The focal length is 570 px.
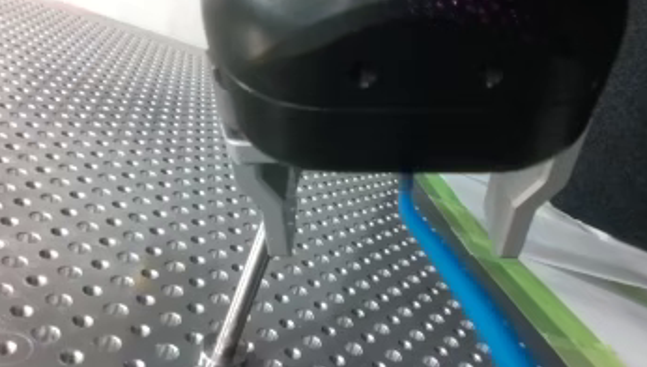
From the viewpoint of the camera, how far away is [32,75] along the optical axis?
1.427 feet

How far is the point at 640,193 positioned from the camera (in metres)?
0.734

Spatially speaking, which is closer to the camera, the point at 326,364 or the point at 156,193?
the point at 326,364

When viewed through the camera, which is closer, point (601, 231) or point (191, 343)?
point (191, 343)

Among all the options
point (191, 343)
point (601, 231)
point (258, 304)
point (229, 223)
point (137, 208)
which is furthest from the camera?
point (601, 231)

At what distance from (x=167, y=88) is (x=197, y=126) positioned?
93mm

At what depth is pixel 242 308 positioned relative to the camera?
0.202 metres

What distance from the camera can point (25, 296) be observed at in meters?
0.209

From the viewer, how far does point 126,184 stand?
12.67 inches

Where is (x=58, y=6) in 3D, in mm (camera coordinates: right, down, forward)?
(-311, -208, 702)

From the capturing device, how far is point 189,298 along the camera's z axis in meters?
0.242

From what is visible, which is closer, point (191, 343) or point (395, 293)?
point (191, 343)

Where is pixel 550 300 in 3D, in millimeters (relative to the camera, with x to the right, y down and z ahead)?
(157, 81, 384)

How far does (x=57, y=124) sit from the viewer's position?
369mm

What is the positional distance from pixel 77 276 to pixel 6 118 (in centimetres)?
16.1

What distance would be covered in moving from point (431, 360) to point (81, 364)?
15.2 centimetres

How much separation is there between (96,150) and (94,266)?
0.124 meters

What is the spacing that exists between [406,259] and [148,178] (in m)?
0.166

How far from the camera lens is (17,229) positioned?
0.247 metres

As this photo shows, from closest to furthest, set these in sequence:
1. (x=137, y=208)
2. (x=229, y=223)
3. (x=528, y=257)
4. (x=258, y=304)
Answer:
(x=258, y=304), (x=137, y=208), (x=229, y=223), (x=528, y=257)

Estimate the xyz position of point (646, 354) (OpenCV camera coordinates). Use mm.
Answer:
(211, 112, 359)

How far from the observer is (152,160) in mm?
368

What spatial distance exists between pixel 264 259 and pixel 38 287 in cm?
8.9
